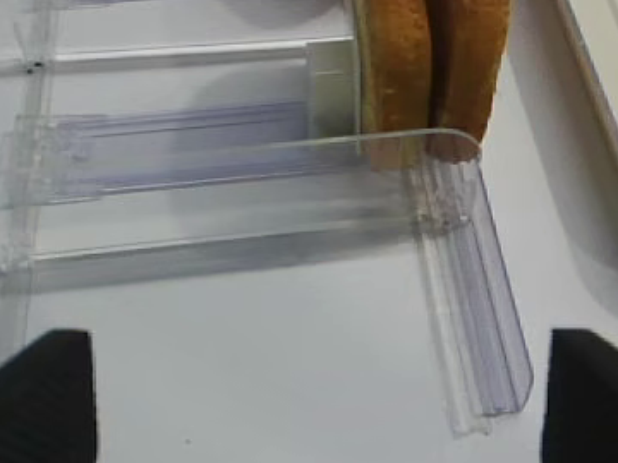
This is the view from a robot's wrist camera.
the surface at [239, 405] depth (from camera) - 0.292 m
the surface at [122, 199] depth (from camera) - 0.339 m
the surface at [165, 54] z distance from camera - 0.379 m
lens-to-surface at [64, 388] distance - 0.108 m
the surface at [363, 115] depth estimate - 0.304 m
the surface at [615, 307] camera range - 0.307 m
camera depth of the surface at [136, 381] - 0.298 m
